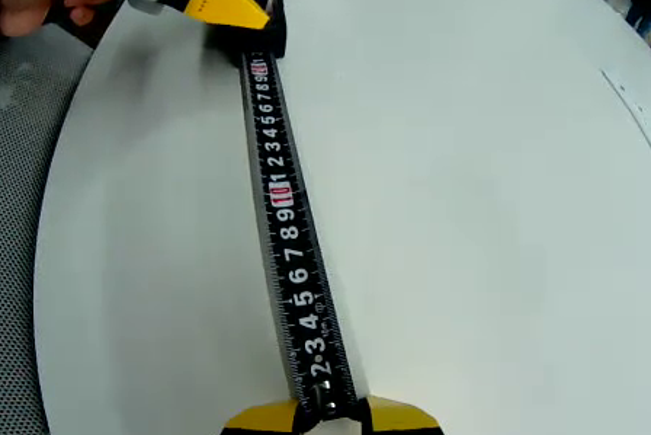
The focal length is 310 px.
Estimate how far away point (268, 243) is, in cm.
13.3
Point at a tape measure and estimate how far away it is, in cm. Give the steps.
Position in the image: (300, 290)
Edge pixels: (263, 243), (314, 230)
Span in pixels = sqrt((314 - 263)**2 + (243 - 230)**2) = 53 px
Physical span ~ 2.3 cm
Distance = focal length * physical span / span in pixels = 310 * 2.3 / 53 = 13.5 cm
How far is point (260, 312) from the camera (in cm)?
13.9
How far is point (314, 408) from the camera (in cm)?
10.9
